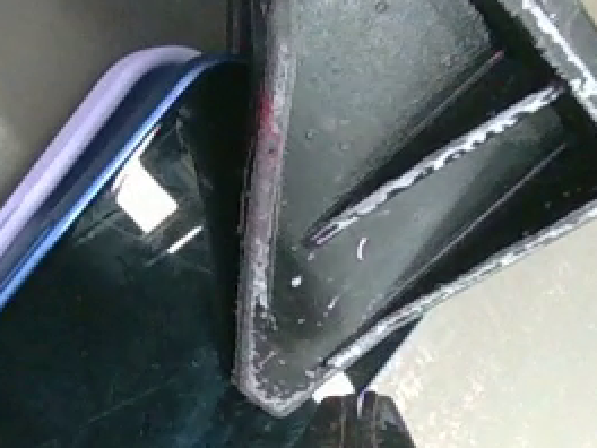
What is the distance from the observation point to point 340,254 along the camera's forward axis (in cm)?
15.3

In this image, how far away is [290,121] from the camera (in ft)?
0.454

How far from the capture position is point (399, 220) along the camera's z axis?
152 mm

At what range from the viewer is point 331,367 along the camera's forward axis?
165 millimetres

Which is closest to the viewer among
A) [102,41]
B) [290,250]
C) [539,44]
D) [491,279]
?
[539,44]

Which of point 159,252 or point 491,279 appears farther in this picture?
point 491,279

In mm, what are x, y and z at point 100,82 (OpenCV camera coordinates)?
(-37, -26, 171)

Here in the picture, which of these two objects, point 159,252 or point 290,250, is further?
point 159,252

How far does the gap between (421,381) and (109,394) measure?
0.087 m

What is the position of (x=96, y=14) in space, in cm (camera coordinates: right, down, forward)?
(-3.7, -3.8, 17.0)

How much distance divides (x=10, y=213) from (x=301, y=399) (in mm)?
63

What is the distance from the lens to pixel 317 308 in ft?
0.519

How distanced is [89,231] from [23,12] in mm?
40

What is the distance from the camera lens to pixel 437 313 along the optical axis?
22.5 centimetres

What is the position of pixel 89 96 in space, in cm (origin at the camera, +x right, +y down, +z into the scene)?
(-3.9, -2.3, 17.0)

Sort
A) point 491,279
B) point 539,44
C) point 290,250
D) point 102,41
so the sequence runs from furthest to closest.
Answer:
1. point 491,279
2. point 102,41
3. point 290,250
4. point 539,44

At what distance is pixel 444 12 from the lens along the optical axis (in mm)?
134

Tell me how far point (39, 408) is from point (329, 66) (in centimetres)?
8.1

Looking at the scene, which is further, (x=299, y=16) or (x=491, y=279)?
(x=491, y=279)

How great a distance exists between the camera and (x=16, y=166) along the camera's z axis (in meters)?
0.164

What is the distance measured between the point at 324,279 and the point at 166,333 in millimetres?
38

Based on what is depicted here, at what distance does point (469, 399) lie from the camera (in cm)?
23.4
